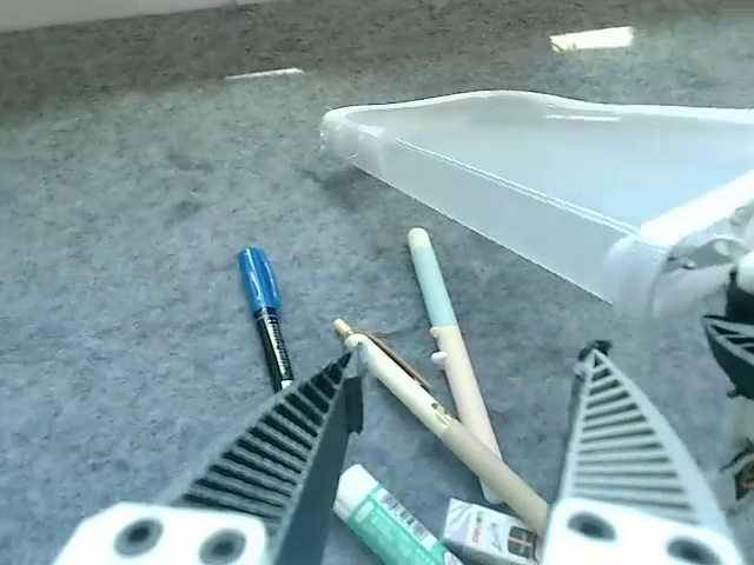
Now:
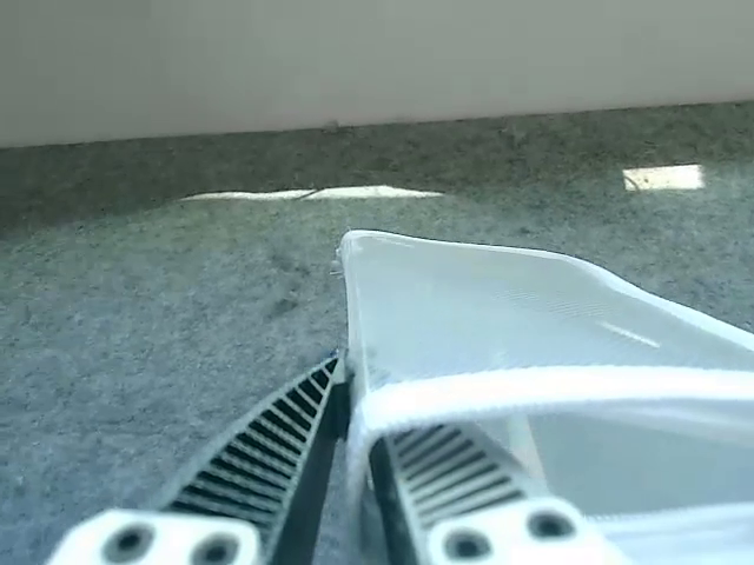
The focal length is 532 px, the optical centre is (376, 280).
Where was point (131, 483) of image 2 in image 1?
[22, 415]
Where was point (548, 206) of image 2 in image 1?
[472, 80]
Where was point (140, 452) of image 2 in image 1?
[31, 381]
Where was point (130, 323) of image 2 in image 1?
[8, 242]
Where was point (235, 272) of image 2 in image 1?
[126, 176]
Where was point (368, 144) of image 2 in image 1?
[272, 22]
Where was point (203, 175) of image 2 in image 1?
[81, 70]
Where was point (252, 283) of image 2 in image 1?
[147, 187]
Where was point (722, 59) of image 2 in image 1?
out of view
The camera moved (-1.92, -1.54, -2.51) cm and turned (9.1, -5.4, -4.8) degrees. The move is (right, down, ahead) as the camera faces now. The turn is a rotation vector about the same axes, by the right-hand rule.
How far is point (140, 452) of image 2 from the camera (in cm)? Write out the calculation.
In image 1: (31, 381)
Lens distortion: small
With the camera's turn undone = (31, 381) rotated by (-9.1, 5.4, 4.8) degrees = (76, 436)
Shift in x = 76 − 140 = -64 px
Pixels from centre = 76 − 376 = -300 px
Depth = (focal length × move right − pixels from centre × move ahead) ÷ shift = (532 × (-1.92) − (-300) × (-2.51)) ÷ (-64) = (-1021.44 − 753) ÷ (-64) = -1774.44 ÷ (-64) = 27.7 cm
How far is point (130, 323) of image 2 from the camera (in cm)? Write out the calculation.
In image 1: (8, 242)
Lens distortion: small
With the camera's turn undone = (8, 242) rotated by (-9.1, 5.4, 4.8) degrees = (79, 300)
Shift in x = 79 − 130 = -51 px
Pixels from centre = 79 − 376 = -297 px
Depth = (focal length × move right − pixels from centre × move ahead) ÷ shift = (532 × (-1.92) − (-297) × (-2.51)) ÷ (-51) = (-1021.44 − 745.47) ÷ (-51) = -1766.91 ÷ (-51) = 34.6 cm
